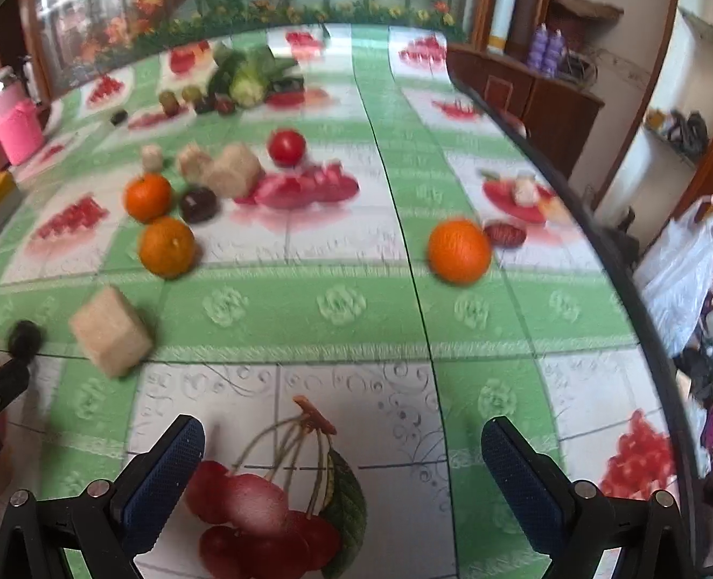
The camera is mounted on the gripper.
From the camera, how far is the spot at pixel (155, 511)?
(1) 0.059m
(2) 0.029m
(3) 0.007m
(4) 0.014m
(1)
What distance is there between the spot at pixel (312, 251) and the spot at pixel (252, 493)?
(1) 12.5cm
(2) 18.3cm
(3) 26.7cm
(1)
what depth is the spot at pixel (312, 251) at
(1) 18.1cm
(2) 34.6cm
(1)
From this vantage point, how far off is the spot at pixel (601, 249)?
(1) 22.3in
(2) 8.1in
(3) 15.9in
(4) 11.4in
(2)
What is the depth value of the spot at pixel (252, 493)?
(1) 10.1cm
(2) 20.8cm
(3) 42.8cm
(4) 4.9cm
(1)
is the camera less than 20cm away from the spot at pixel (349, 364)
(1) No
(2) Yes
(2)
